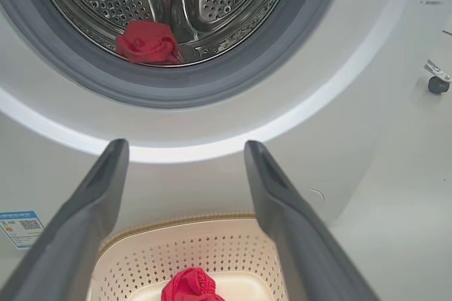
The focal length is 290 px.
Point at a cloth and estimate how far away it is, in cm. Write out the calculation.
Position in the image: (147, 46)
Edges: (116, 40), (176, 44)
Size in the image = √((176 - 116)² + (44 - 40)²) = 60 px
True size ≈ 7.9 cm
Depth = focal length · true size / size in the image = 290 · 7.9 / 60 = 38.2 cm
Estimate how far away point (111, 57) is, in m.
0.333
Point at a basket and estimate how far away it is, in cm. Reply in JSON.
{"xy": [219, 244], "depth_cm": 43.1}
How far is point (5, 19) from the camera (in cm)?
26.5
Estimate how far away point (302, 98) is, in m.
0.349
